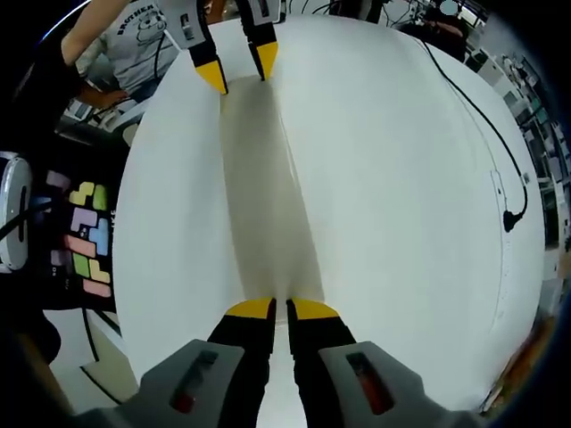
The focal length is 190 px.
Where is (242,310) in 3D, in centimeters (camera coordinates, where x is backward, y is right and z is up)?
(-8.6, -2.1, -5.0)

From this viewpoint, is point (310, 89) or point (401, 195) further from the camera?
point (310, 89)

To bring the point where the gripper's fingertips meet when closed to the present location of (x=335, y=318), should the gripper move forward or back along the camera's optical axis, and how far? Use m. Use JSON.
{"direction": "back", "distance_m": 0.049}

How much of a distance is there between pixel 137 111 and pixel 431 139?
57.6 cm

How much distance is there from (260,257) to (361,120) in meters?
0.173

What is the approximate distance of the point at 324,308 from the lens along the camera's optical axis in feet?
0.293

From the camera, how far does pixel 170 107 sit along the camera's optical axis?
0.195 m

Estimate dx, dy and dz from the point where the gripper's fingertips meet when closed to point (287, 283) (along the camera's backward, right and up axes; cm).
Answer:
(0.2, -0.8, 0.6)

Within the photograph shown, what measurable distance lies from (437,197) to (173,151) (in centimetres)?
29.8

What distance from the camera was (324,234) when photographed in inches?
6.04

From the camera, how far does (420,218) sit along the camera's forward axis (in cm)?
15.1

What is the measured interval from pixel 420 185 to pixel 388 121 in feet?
0.271

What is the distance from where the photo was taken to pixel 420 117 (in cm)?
17.7

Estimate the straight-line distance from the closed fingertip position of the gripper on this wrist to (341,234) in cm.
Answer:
5.8

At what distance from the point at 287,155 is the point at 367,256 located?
0.352 ft

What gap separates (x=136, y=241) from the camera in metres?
0.158

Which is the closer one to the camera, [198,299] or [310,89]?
[198,299]

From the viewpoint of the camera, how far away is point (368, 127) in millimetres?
174

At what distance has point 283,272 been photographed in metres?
0.127

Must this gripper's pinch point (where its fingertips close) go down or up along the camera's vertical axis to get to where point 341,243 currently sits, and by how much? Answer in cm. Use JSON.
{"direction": "up", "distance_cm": 3.0}

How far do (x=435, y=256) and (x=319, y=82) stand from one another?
0.788ft

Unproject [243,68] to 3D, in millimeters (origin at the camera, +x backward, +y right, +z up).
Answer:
(-203, -57, 205)

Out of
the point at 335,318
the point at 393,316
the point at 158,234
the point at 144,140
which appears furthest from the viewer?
the point at 144,140

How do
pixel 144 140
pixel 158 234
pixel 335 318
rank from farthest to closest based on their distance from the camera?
1. pixel 144 140
2. pixel 158 234
3. pixel 335 318

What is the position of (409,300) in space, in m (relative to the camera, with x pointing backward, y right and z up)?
(-0.136, 0.120, -0.084)

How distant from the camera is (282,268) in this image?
12.8 cm

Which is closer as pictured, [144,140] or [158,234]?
[158,234]
